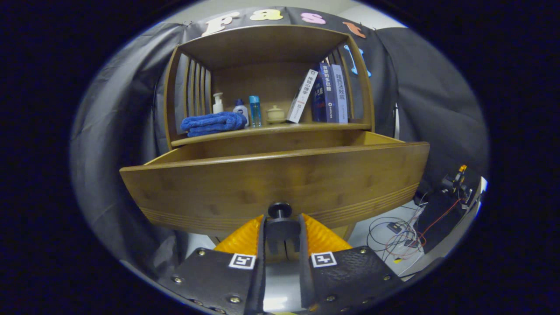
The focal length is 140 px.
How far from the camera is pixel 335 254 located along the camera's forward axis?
0.207 ft

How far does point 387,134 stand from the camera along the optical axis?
822 mm

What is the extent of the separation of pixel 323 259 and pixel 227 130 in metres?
0.374

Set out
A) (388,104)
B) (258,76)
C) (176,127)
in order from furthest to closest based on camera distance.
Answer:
(388,104) > (258,76) > (176,127)

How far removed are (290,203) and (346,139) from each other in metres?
0.353

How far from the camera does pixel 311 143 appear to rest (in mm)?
423

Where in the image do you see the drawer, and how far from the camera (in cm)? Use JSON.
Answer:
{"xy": [280, 183], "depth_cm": 14.9}

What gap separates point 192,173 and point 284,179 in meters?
0.103

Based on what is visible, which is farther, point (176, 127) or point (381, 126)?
point (381, 126)

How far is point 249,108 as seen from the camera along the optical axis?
1.967 feet

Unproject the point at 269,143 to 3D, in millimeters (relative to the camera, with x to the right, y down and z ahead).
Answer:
(-40, -68, 413)

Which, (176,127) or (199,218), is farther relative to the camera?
(176,127)

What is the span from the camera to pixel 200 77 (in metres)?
0.392

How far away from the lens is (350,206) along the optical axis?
0.553 feet

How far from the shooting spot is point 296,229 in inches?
4.79

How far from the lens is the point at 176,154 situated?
0.280 m

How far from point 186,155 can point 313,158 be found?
1.119 ft

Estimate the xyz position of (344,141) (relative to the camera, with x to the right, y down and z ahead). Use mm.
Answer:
(197, -83, 428)
